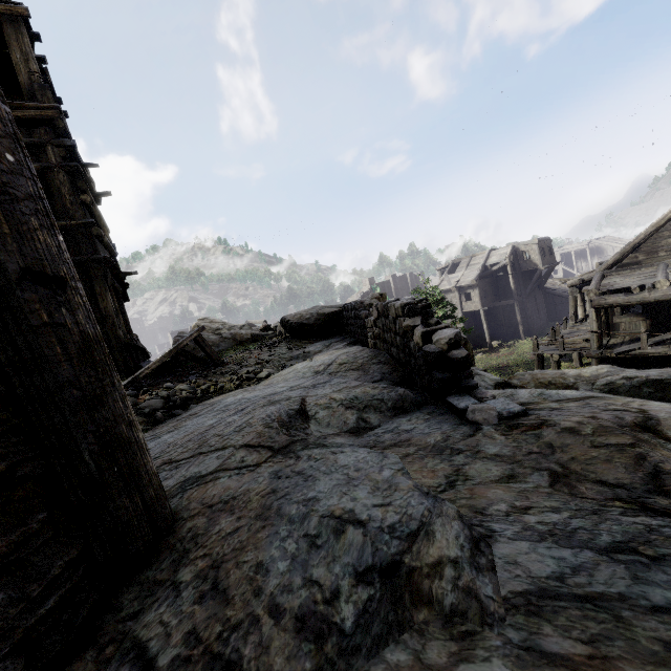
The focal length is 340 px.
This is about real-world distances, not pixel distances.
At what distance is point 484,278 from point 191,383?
39.4 meters

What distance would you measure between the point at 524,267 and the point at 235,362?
37.4 metres

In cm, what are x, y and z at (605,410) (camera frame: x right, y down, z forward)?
(129, 36, 160)

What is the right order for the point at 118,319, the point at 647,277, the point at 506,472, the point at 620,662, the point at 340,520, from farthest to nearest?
the point at 647,277, the point at 118,319, the point at 506,472, the point at 340,520, the point at 620,662

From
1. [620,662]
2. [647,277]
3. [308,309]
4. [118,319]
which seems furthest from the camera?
[647,277]

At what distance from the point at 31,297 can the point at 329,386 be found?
251cm

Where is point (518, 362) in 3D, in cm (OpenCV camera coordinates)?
(1391, 203, 2552)

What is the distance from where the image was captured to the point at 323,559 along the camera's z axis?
108cm

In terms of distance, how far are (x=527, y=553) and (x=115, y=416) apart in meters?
1.48

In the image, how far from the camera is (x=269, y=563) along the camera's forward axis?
3.64 feet

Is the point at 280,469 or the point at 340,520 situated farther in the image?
the point at 280,469

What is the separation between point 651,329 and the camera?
15.1 meters

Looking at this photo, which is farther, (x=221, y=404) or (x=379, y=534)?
(x=221, y=404)

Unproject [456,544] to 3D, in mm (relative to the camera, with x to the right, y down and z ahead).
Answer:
(366, 633, 1015)

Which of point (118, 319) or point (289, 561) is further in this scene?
point (118, 319)

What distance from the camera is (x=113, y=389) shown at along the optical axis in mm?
1342

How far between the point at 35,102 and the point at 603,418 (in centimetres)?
1172

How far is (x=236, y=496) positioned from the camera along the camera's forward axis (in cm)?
155

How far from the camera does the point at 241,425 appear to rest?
2.54m

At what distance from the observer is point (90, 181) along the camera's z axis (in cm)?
957

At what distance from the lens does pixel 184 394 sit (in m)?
4.59

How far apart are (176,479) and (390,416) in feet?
4.64

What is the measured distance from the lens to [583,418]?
1.54 m
